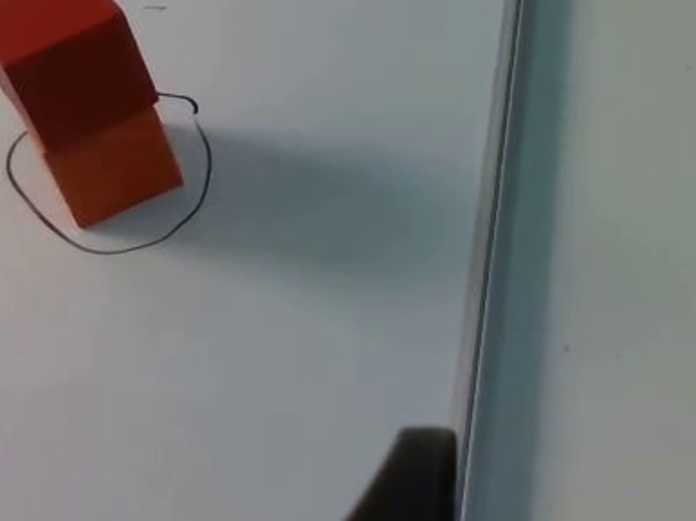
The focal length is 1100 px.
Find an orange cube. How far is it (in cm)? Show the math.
Position in the image: (123, 164)
Edges: (61, 192), (168, 145)
Apparent size = sqrt((168 - 61)^2 + (192 - 145)^2) = 117 px
Actual size: about 4.8 cm
Distance from the camera = focal length * actual size / apparent size = 1100 * 4.8 / 117 = 45.1 cm
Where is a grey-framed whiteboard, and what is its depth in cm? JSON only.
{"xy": [159, 424], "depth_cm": 42.9}
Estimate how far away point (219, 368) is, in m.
0.443
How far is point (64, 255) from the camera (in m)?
0.485
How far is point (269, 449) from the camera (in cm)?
41.9
